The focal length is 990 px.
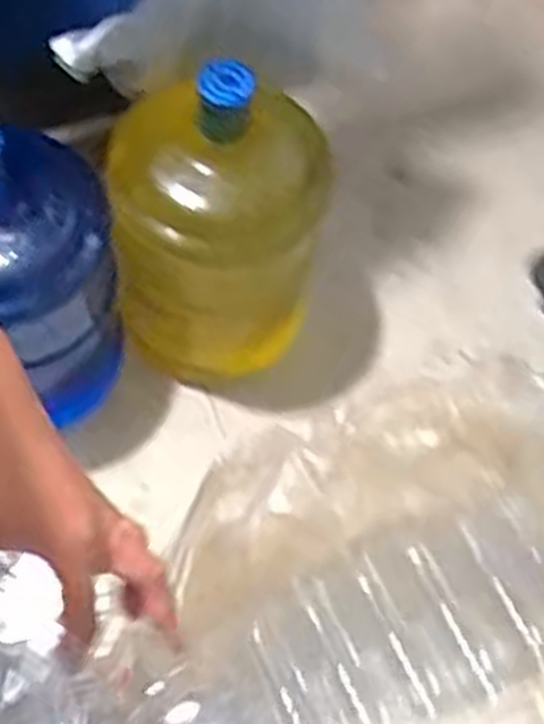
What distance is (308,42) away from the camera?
3.542 feet

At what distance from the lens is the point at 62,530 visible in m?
0.423

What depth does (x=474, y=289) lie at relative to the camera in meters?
1.491

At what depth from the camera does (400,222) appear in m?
1.495

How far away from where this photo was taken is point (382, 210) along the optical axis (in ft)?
4.973

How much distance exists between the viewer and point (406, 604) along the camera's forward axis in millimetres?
1079

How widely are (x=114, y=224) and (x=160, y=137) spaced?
0.111 m

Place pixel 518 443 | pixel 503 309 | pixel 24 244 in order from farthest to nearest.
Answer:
pixel 503 309
pixel 24 244
pixel 518 443

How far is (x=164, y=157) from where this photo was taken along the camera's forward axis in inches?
42.20

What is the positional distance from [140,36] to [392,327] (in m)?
0.702

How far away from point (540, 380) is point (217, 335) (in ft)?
1.496

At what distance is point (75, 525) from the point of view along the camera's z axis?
42.8 cm

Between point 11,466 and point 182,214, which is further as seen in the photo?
point 182,214

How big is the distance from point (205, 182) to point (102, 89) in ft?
1.161

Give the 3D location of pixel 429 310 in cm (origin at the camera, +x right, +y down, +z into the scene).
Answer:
(23.6, -7.8, 152.3)

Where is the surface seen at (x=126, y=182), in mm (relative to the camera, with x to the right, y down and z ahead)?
(-166, -205, 1114)

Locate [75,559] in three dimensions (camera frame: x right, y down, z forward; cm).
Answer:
(-8.4, 8.5, 42.3)

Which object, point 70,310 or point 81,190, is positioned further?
point 70,310

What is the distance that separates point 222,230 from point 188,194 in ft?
0.214

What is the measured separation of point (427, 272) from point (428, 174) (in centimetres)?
16.7

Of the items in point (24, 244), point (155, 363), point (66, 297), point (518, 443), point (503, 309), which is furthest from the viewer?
point (503, 309)

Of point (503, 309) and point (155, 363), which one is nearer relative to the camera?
point (155, 363)

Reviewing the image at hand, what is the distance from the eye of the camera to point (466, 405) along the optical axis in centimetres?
88.0
